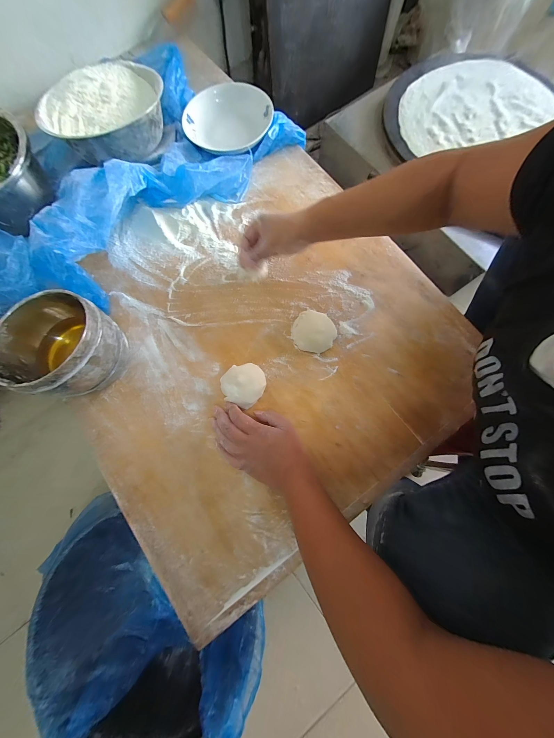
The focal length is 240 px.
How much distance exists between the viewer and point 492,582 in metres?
0.215

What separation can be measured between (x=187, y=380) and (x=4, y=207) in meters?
0.450

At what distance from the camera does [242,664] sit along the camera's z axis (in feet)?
1.533

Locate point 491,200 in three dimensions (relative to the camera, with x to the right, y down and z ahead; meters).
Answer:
(0.260, -0.204, 0.291)

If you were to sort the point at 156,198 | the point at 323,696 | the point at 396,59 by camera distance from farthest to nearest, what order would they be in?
1. the point at 396,59
2. the point at 323,696
3. the point at 156,198

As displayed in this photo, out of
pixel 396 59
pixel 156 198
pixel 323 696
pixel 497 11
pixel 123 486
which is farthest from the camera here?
pixel 396 59

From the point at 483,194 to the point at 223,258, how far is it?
1.335ft

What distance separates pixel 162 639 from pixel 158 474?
0.470 m

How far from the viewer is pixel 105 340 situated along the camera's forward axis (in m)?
0.368

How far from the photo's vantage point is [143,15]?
2.047 feet

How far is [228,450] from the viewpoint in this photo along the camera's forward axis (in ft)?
1.233

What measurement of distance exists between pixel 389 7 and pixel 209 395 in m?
1.523

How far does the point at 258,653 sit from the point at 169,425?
1.508 ft

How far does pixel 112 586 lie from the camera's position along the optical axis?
531mm

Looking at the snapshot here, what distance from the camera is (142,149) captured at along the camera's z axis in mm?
506

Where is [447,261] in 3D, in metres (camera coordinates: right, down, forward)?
(0.489, -0.308, 0.690)

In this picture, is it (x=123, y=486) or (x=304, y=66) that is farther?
(x=304, y=66)

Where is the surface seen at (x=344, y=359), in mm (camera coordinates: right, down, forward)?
(123, -17, 435)

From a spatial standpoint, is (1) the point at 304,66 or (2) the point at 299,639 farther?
(1) the point at 304,66

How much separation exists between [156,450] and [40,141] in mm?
774

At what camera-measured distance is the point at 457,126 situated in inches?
25.91

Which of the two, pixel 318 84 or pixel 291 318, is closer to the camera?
pixel 291 318

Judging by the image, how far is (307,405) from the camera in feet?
1.377
